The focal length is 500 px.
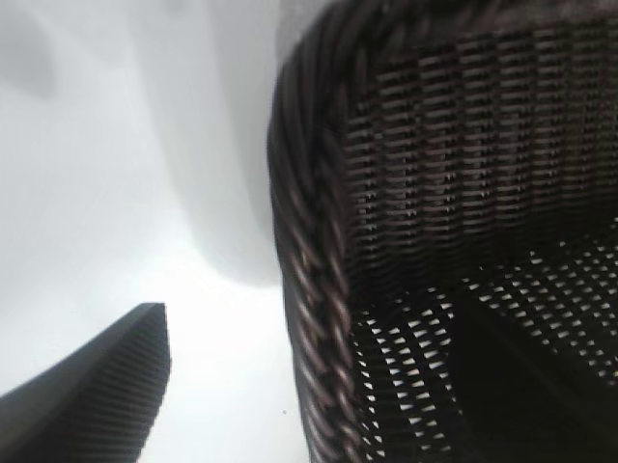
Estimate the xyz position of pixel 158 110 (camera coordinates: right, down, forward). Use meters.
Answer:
(-0.062, -0.043, 0.198)

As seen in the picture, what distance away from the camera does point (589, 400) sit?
77mm

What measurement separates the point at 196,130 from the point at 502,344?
0.497ft

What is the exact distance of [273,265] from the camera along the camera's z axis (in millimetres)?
243

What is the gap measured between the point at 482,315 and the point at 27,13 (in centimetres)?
17.4

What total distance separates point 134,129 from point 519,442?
0.556 ft

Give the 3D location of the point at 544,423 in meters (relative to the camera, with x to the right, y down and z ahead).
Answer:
(0.037, 0.033, 0.081)

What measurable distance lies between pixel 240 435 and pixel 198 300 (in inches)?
3.57

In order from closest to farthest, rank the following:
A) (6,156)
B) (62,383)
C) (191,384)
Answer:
(62,383) → (6,156) → (191,384)

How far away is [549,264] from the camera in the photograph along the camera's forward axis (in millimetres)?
282

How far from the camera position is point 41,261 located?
20.1 cm

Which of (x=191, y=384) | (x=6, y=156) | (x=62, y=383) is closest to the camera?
(x=62, y=383)

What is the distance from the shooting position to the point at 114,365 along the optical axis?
0.09 m

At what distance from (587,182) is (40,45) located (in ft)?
0.87

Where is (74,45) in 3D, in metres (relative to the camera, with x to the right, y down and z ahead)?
(-0.086, -0.062, 0.180)

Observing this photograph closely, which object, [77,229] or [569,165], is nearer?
[77,229]

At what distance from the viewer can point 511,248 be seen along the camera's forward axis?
10.84 inches

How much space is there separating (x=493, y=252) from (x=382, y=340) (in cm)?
8.0

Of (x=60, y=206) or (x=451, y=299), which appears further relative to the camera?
(x=451, y=299)

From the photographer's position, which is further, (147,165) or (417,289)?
(417,289)

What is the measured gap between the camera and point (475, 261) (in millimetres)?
270

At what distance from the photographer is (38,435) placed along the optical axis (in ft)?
0.22

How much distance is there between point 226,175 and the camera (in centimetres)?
21.8
